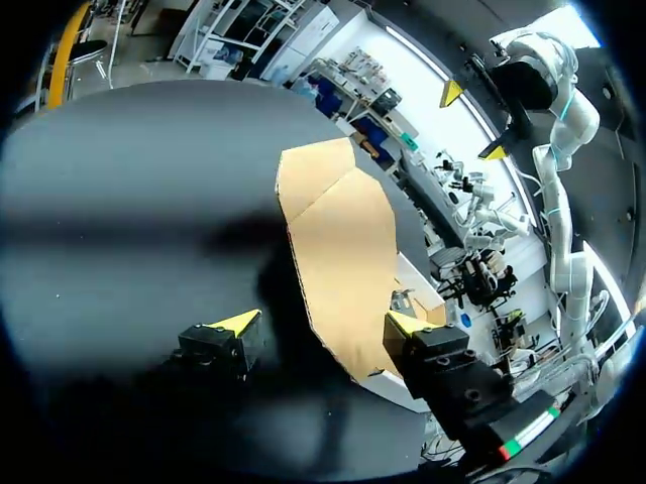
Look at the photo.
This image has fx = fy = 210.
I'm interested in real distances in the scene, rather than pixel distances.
Straight-line distance, the spot at (446, 160) to the spot at (154, 323): 238.3 cm.
Straight-line distance, the spot at (209, 118) to the spot at (183, 106): 5.4 cm.
Straight-line distance, the spot at (476, 161) to the spot at (228, 173): 533.1 cm.
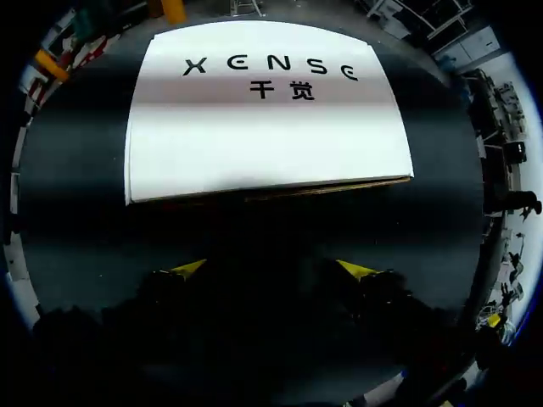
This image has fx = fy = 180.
Straight-line distance, the spot at (411, 196) to the spot at (146, 253): 26.4 cm.
Straight-line distance, the spot at (181, 259) to the spot at (391, 78): 31.5 cm.
Straight-line distance, the spot at (426, 191) to the spot at (384, 243): 9.9 cm.
